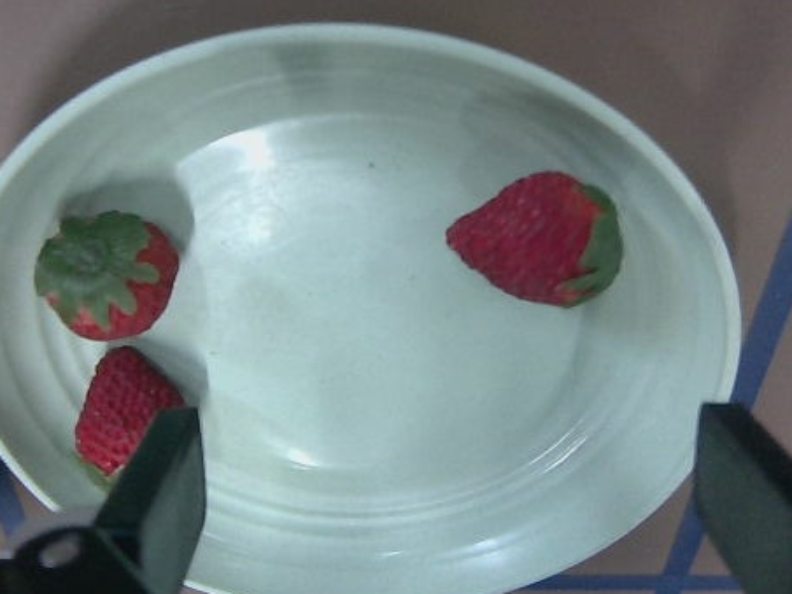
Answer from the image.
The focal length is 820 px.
1. What is the forward (approach-axis) distance from the jaw tips to the plate at [428, 440] (meters)? Return JSON.
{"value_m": 0.080}
2. am I lined up on the plate at [428, 440] to within 0.018 m
Return JSON.
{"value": false}
